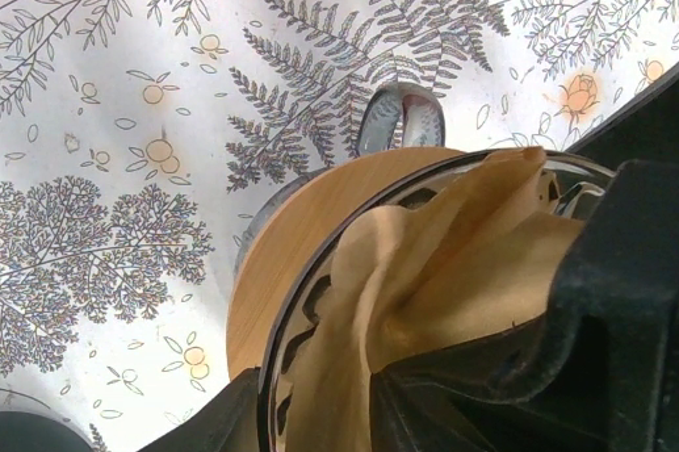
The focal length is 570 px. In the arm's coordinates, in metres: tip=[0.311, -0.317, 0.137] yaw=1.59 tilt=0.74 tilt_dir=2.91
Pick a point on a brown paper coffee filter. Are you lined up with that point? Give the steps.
Brown paper coffee filter: pixel (444, 266)
Where the gripper would land, going straight down: (317, 379)
Offset right in the picture ~ 0.029 m
Offset up in the picture ~ 0.031 m
Picture right, in the arm's axes = (cos(yaw), sin(yaw)) = (cos(1.59), sin(1.59)) = (-0.019, 1.000)
Picture up, in the arm's axes = (-sin(yaw), cos(yaw)) = (-1.000, -0.019)
Move = offset right * picture right + offset up * picture up = 0.029 * (-0.019, 1.000) + 0.031 * (-1.000, -0.019) = (-0.032, 0.028) m
New position = tip + move = (0.311, -0.317) + (-0.032, 0.028) = (0.279, -0.289) m
Distance to move = sqrt((-0.032)**2 + 0.028**2) = 0.043 m
Lined up (within 0.02 m)? 0.043 >= 0.02, so no
